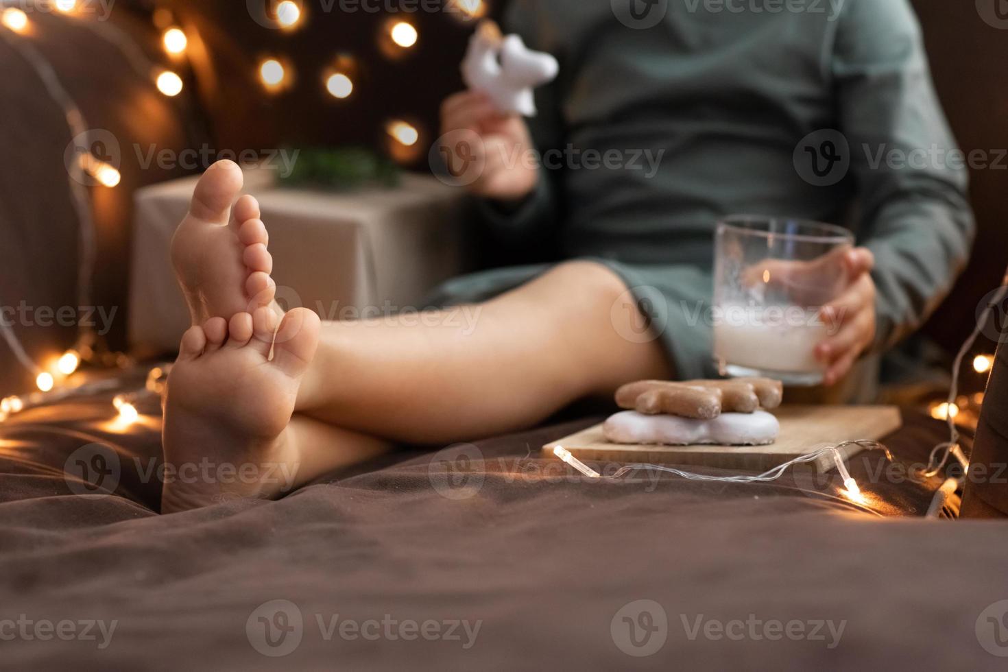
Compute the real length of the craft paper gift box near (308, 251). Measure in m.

About 0.235m

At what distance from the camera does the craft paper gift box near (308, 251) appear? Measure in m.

About 1.096m

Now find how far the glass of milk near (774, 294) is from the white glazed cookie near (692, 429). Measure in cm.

About 13.0cm

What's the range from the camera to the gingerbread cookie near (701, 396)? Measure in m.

About 0.846m

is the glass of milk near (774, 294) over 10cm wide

No

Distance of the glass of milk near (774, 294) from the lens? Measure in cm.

About 93.8cm

